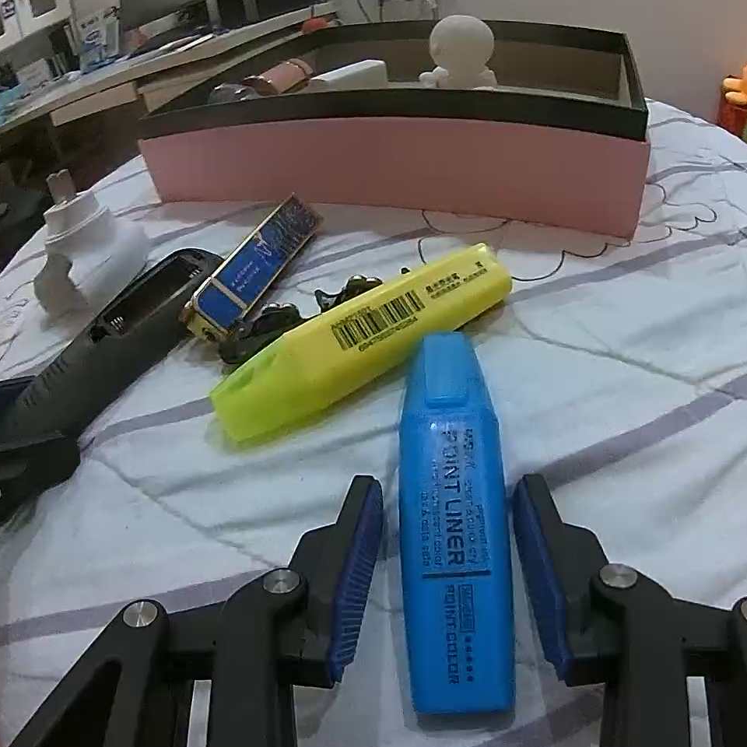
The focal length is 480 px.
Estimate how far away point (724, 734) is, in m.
0.05
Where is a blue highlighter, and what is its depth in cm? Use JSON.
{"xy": [454, 523], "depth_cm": 10.1}
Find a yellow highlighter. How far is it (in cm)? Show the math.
Pixel: (361, 344)
Opposite edges: (334, 305), (379, 377)
Apparent size = √((379 − 334)² + (377 − 305)²) = 85 px
Actual size ≈ 2.6 cm
Distance = focal length × actual size / apparent size = 480 × 2.6 / 85 = 14.7 cm
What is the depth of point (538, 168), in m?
0.18
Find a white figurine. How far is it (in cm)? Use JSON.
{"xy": [462, 48], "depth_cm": 26.2}
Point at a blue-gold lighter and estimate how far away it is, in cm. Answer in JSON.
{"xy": [256, 274], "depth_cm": 17.4}
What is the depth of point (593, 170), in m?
0.18
